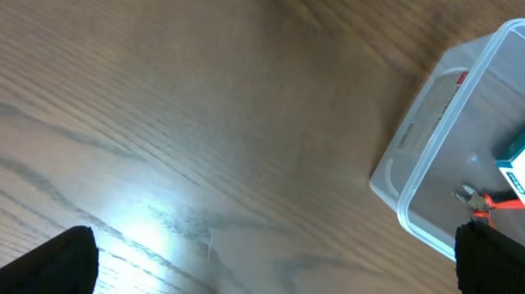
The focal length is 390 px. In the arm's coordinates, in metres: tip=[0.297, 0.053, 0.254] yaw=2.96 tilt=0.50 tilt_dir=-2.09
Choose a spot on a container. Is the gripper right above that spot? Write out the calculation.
Container: at (512, 75)
Going straight down, the gripper lands at: (236, 143)
Error right in the picture ≈ 0.277 m
Error up in the picture ≈ 0.070 m
Picture right, in the arm's axes = (cos(yaw), sin(yaw)) = (cos(2.96), sin(2.96)) = (-0.984, 0.181)
Picture up, in the arm's axes = (-sin(yaw), cos(yaw)) = (-0.181, -0.984)
Move = error right × picture right + error up × picture up = 0.277 × (-0.984, 0.181) + 0.070 × (-0.181, -0.984) = (-0.285, -0.019) m
Target = tip + move = (0.297, 0.053) + (-0.285, -0.019) = (0.012, 0.034) m
Length of the move = √((-0.285)² + (-0.019)²) = 0.286 m
Lined up (within 0.02 m)? 0.286 ≥ 0.02, so no
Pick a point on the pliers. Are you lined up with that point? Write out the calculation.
Pliers: at (481, 203)
Going straight down, the gripper lands at: (236, 143)
Error right in the picture ≈ 0.246 m
Error up in the picture ≈ -0.061 m
Picture right, in the arm's axes = (cos(yaw), sin(yaw)) = (cos(2.96), sin(2.96)) = (-0.984, 0.181)
Picture up, in the arm's axes = (-sin(yaw), cos(yaw)) = (-0.181, -0.984)
Move = error right × picture right + error up × picture up = 0.246 × (-0.984, 0.181) + (-0.061) × (-0.181, -0.984) = (-0.231, 0.105) m
Target = tip + move = (0.297, 0.053) + (-0.231, 0.105) = (0.066, 0.158) m
Length of the move = √((-0.231)² + 0.105²) = 0.254 m
Lined up (within 0.02 m)? 0.254 ≥ 0.02, so no
